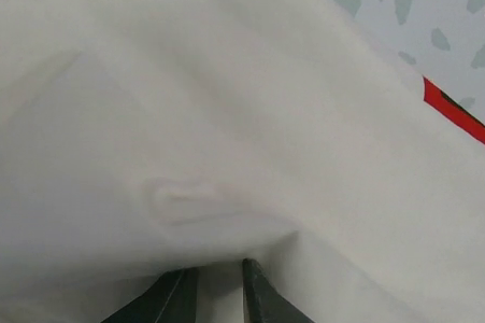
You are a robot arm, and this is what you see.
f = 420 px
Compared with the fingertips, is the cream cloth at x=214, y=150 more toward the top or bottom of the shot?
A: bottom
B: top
B: top
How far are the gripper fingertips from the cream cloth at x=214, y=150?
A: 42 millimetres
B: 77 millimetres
A: 42 millimetres
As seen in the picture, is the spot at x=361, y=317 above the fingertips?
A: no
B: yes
A: no
